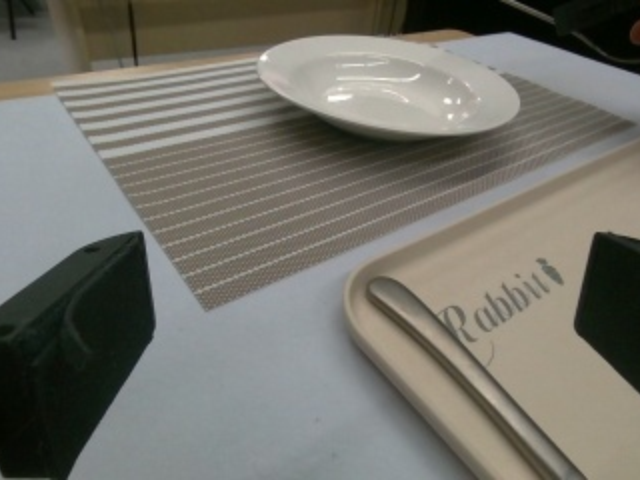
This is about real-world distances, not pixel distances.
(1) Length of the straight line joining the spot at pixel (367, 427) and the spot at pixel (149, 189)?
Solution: roughly 18.7 centimetres
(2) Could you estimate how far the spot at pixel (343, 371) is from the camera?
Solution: roughly 17.9 centimetres
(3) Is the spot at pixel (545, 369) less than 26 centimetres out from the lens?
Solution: yes
